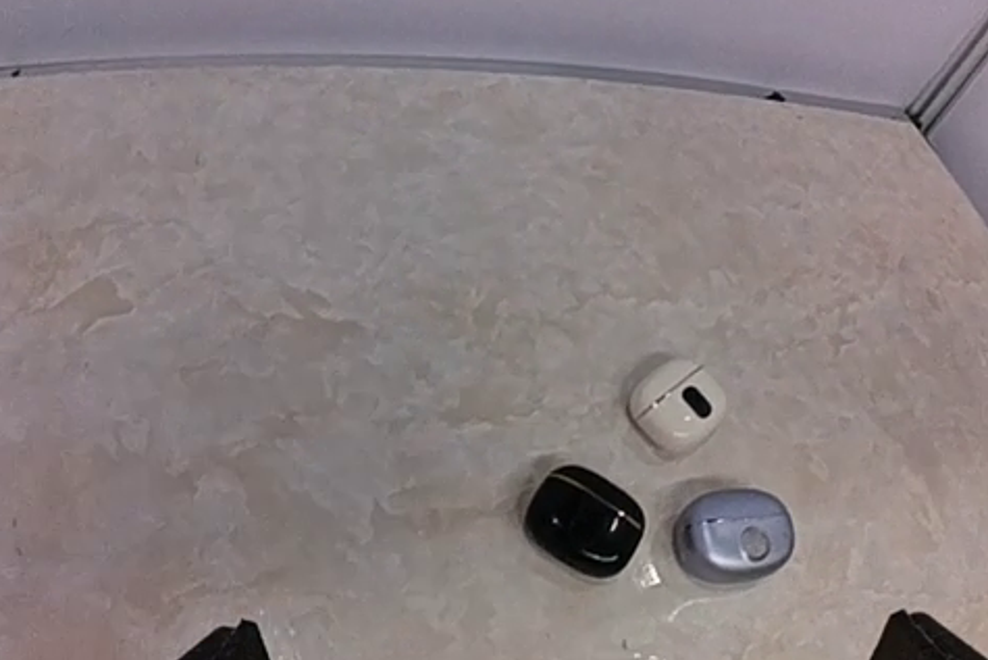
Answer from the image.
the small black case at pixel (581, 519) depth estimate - 32.1 cm.
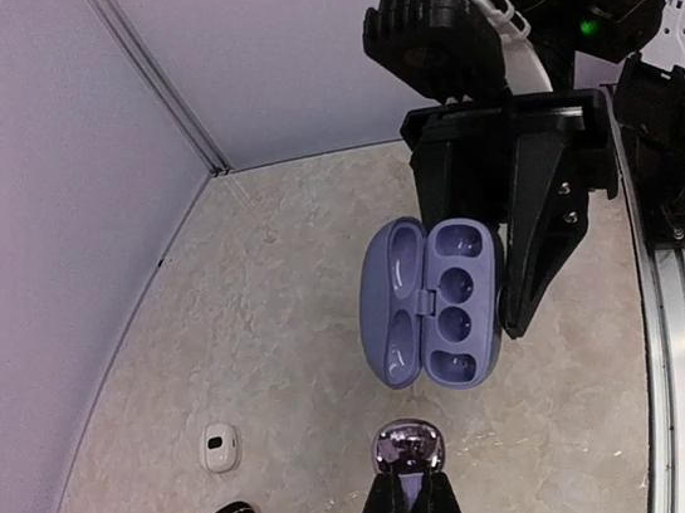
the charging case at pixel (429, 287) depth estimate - 16.2 cm.
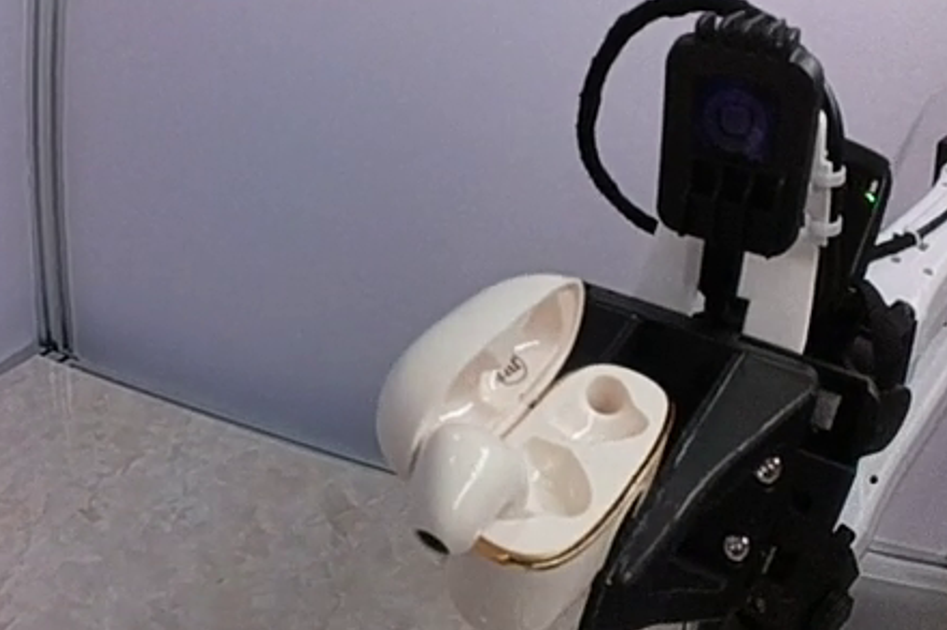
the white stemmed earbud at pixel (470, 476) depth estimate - 10.0 cm.
